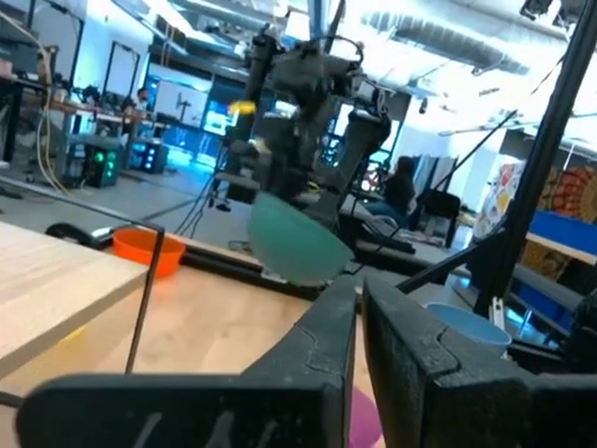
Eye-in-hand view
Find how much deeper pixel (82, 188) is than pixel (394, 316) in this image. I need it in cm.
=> 433.4 cm
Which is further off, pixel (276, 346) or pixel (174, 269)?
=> Pixel (174, 269)
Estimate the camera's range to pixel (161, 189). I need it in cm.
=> 526.6 cm
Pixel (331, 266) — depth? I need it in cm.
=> 48.4 cm
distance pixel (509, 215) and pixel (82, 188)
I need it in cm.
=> 456.0 cm
